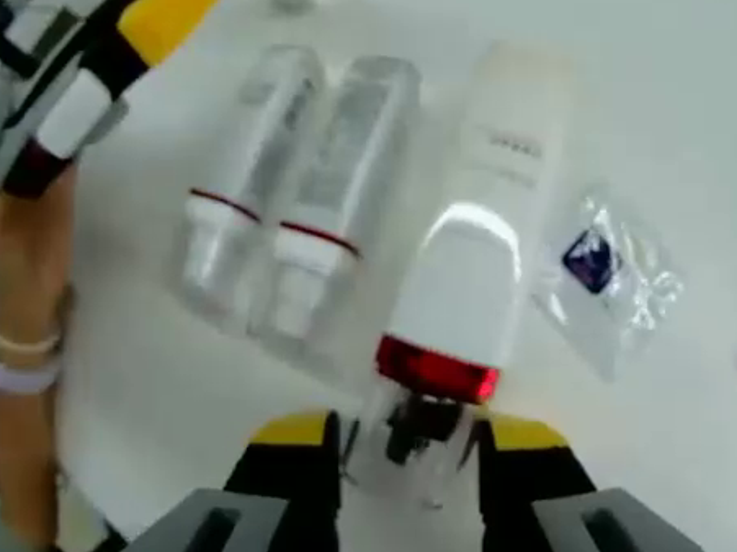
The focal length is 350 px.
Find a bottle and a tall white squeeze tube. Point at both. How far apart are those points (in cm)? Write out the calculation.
Bottle: pixel (226, 208), depth ≈ 13.5 cm
Tall white squeeze tube: pixel (327, 227), depth ≈ 13.0 cm
Offset in the image plane ≈ 5.0 cm
Depth offset = 13.5 - 13.0 = 0.5 cm
Straight-line distance = √(offset in the image plane² + depth offset²) = √(5.0² + 0.5²) = 5.0 cm
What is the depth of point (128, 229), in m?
0.169
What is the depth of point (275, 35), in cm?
19.0
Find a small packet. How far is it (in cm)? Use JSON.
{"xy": [607, 284], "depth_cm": 14.7}
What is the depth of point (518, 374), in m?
0.143
